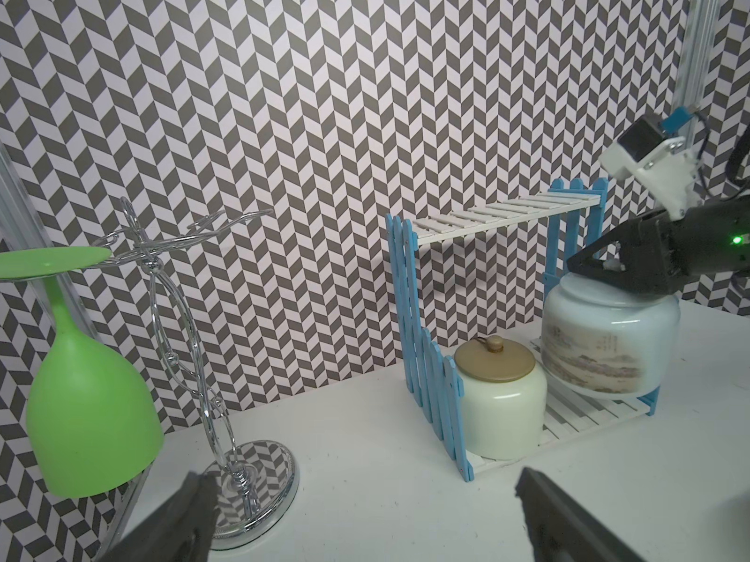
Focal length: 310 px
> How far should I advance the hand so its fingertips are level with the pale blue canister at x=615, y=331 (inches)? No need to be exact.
8 in
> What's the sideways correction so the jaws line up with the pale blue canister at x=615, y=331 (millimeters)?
Right 268 mm
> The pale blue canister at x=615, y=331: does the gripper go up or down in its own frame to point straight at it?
Down
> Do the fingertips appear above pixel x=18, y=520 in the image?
Yes
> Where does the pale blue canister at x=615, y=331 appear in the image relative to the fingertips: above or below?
Above
